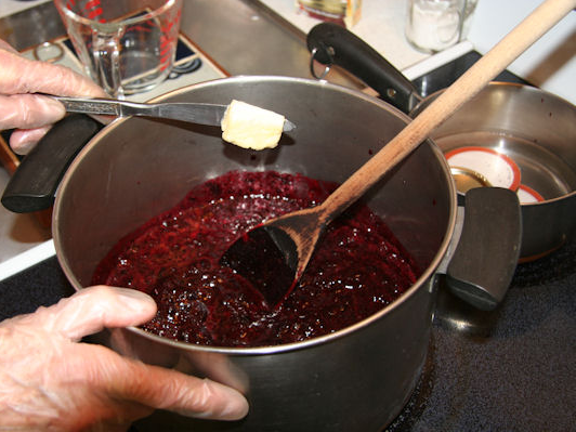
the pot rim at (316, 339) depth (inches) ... 18.8
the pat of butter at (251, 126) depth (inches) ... 24.3
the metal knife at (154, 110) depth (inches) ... 24.4
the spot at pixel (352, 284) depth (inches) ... 25.6
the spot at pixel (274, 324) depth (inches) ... 24.6
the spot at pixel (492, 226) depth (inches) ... 21.3
